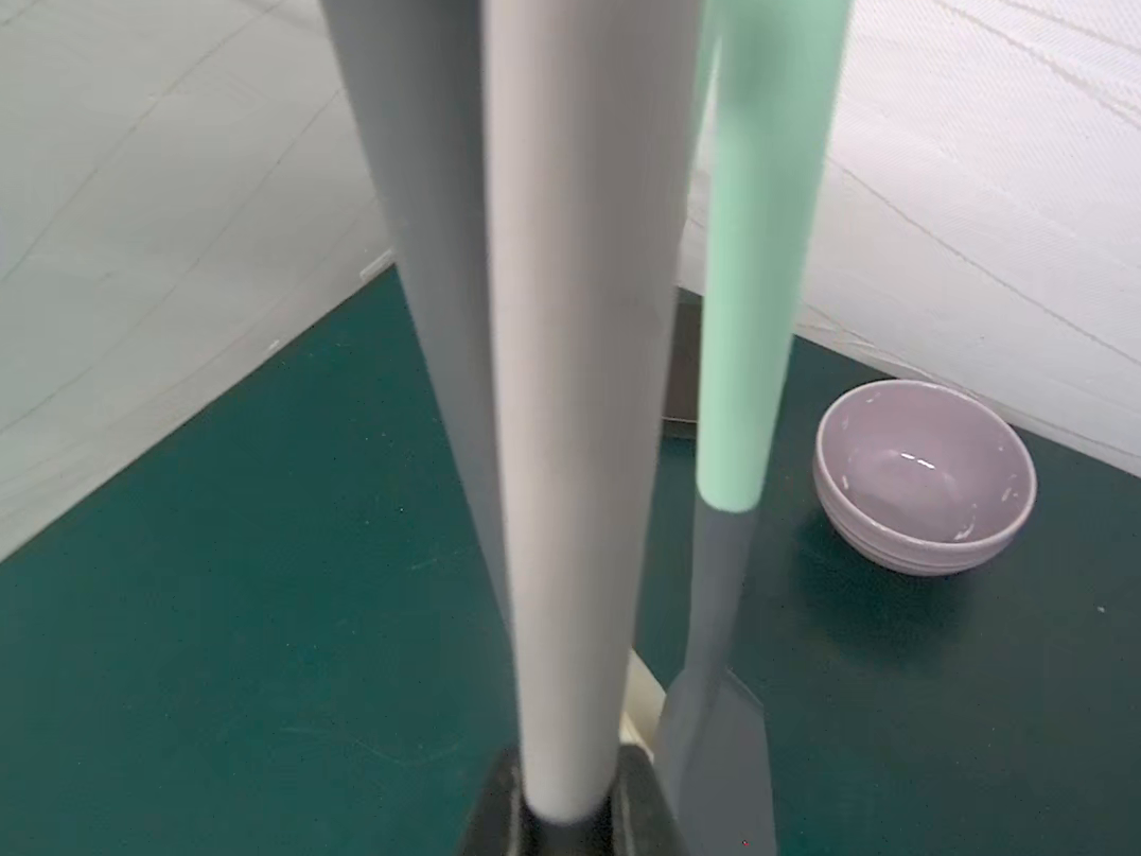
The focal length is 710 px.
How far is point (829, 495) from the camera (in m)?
0.416
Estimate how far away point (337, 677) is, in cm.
42.5
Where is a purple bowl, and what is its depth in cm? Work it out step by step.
Position in the image: (919, 466)
Edges: (924, 382), (924, 574)
Apparent span = 574 - 382 = 192 px
True span ≈ 11.8 cm
Distance from the camera = focal length * true span / apparent span = 710 * 11.8 / 192 = 43.6 cm
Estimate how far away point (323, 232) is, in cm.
65.0
